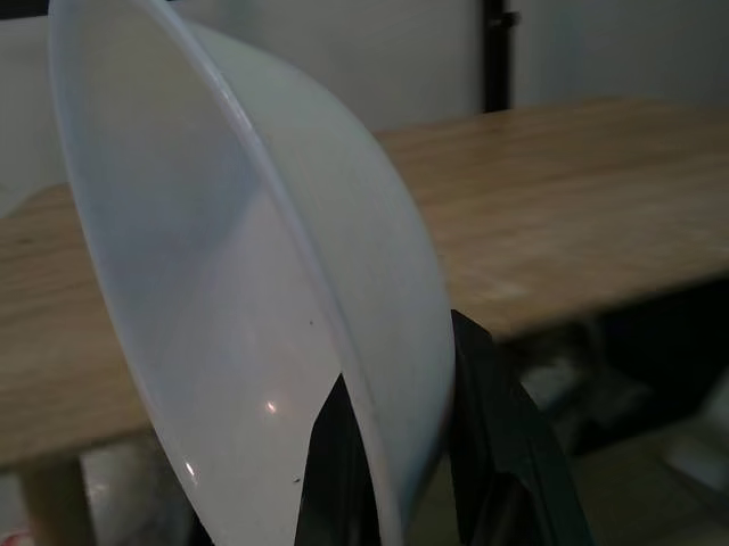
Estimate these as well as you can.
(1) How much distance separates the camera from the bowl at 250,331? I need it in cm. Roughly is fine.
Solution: ~18 centimeters
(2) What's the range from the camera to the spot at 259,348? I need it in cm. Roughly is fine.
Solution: ~17 centimeters
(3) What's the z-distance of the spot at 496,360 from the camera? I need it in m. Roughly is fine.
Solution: ~0.08 meters
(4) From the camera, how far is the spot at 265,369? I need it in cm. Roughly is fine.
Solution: ~17 centimeters
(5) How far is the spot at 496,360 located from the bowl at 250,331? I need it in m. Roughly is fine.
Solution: ~0.12 meters
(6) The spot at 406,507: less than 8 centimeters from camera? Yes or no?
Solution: yes
